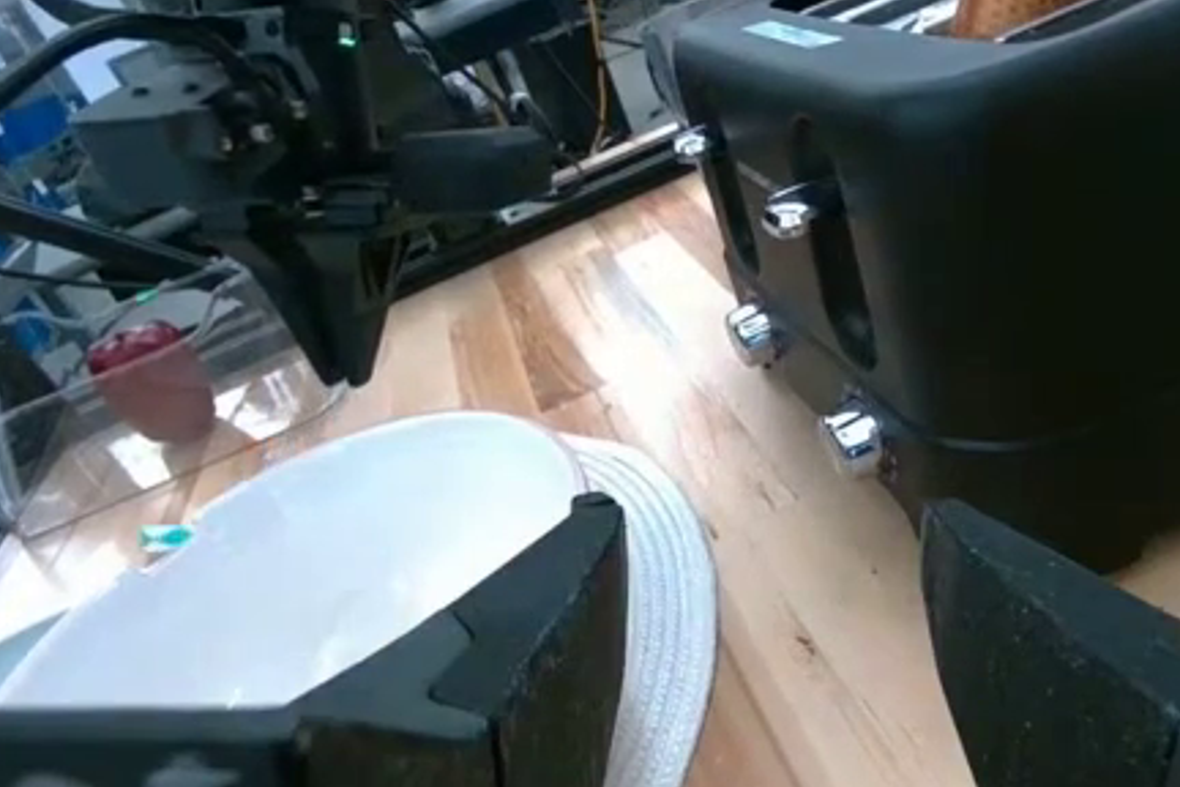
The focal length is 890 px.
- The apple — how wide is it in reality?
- 0.067 m
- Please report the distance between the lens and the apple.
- 0.580 m
